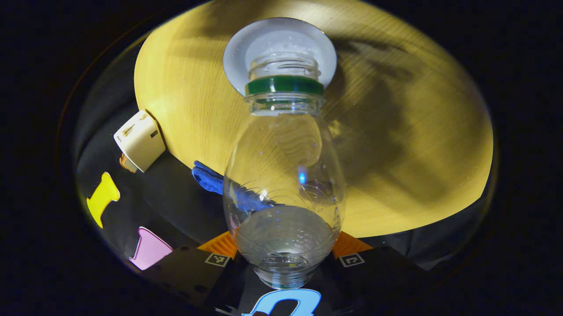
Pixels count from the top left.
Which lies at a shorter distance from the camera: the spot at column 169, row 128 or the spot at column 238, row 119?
The spot at column 238, row 119.
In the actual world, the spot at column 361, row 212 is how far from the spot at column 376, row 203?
2.8 in.
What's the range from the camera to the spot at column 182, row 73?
6.0 in.
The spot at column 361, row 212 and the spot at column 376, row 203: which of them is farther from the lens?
The spot at column 361, row 212.
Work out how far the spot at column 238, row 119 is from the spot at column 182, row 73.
6.1 in.
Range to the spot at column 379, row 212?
12.1 in.
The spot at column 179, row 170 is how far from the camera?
16.4 in.
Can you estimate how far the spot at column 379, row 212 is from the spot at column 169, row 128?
26.3 in.
